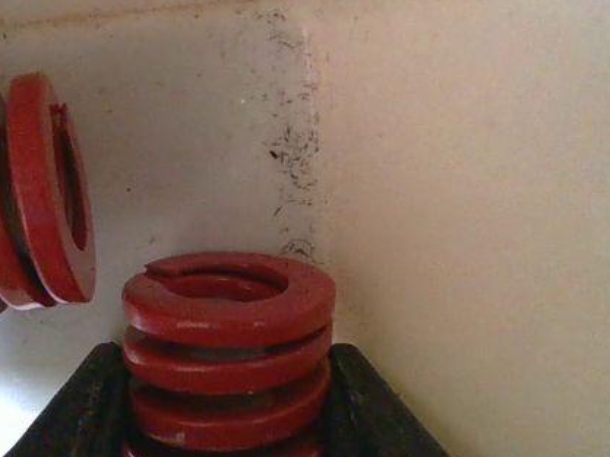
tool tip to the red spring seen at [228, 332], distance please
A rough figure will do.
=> About 3 centimeters from the red spring seen at [228, 332].
